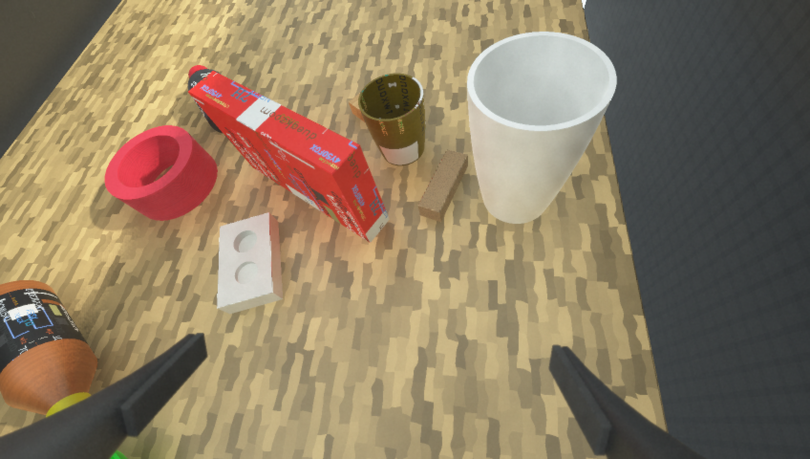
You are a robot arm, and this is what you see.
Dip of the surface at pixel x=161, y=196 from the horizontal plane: 90°
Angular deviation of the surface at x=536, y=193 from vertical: 6°
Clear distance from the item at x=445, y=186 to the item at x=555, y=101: 0.023m
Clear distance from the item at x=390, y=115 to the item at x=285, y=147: 0.052m
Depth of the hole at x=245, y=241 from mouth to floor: 0.010m
